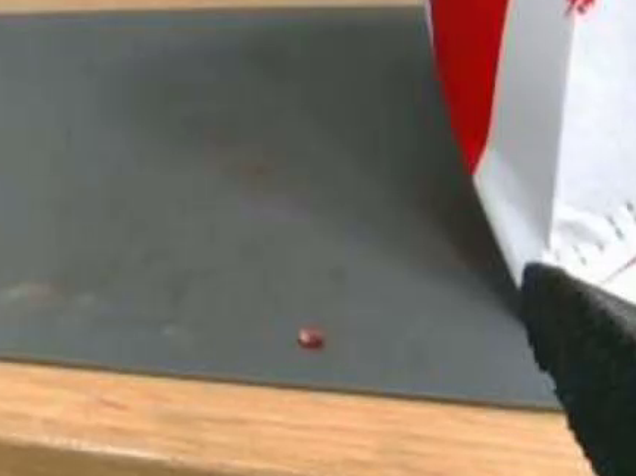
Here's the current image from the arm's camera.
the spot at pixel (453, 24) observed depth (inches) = 10.7
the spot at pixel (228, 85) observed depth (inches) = 17.1
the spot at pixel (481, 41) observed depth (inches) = 10.1
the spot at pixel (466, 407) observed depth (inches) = 9.1
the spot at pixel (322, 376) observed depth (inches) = 9.2
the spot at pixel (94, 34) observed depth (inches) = 20.8
